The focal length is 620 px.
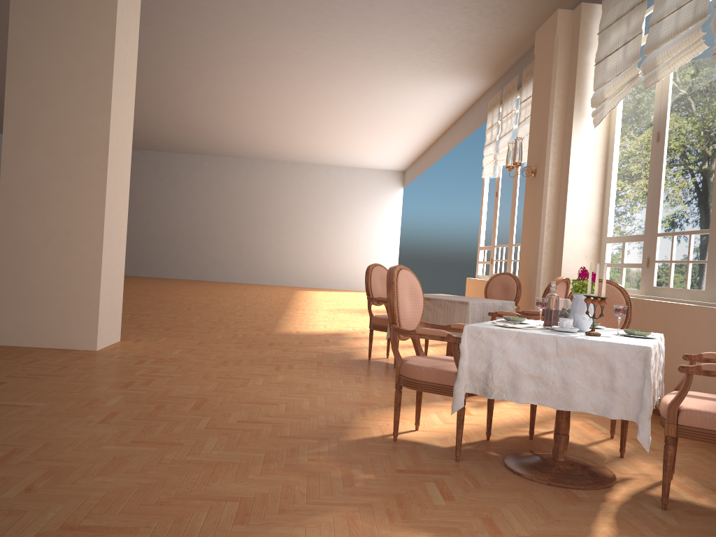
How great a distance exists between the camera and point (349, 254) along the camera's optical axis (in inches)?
795

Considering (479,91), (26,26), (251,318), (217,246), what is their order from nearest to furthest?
(26,26) → (251,318) → (479,91) → (217,246)

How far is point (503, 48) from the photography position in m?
8.53

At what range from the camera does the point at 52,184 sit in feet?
17.6

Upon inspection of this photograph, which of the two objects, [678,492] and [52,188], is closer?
[678,492]

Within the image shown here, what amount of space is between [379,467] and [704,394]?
60.3 inches

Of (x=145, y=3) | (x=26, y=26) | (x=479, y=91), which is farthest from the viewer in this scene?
(x=479, y=91)

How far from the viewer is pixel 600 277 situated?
18.8ft

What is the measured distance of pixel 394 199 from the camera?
2026cm

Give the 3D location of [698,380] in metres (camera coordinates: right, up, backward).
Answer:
(2.17, -0.66, -3.95)

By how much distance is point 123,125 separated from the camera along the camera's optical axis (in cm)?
573

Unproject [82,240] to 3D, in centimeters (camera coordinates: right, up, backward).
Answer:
(-240, 31, -538)

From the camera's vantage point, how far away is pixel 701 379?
3915 millimetres

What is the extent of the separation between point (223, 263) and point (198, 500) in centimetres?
1806

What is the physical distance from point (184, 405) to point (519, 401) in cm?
204

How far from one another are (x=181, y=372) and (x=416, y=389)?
231 cm

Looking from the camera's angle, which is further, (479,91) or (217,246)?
(217,246)

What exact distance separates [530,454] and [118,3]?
4940 mm

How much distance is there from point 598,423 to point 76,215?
4.47 meters

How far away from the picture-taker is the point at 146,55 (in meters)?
9.94

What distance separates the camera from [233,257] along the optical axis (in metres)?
20.0

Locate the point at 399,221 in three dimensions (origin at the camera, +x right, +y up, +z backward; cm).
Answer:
(136, 179, -2030)
